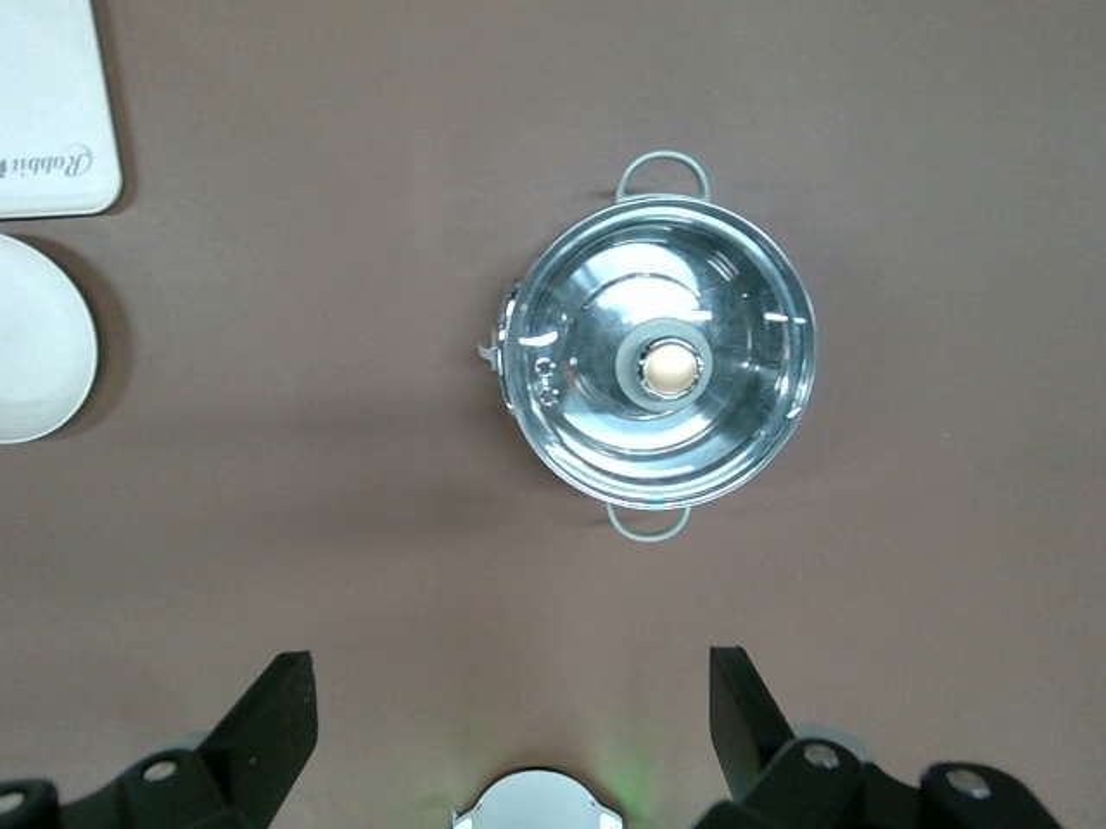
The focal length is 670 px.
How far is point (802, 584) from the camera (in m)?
0.694
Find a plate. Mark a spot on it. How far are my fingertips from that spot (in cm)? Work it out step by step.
Where the fingertips would meet: at (513, 660), depth ≈ 16.4 cm
Plate: at (47, 332), depth ≈ 63.5 cm
Ahead = object depth - fingertip depth = 63.5 - 16.4 = 47.1 cm
Right of the fingertips ≈ -47.8 cm
Down from the fingertips ≈ -14.1 cm
Straight-line distance = sqrt(ahead^2 + right^2 + down^2) = sqrt(47.1^2 + (-47.8)^2 + (-14.1)^2) = 68.6 cm
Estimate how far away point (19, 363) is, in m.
0.642
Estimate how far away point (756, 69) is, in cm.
59.9
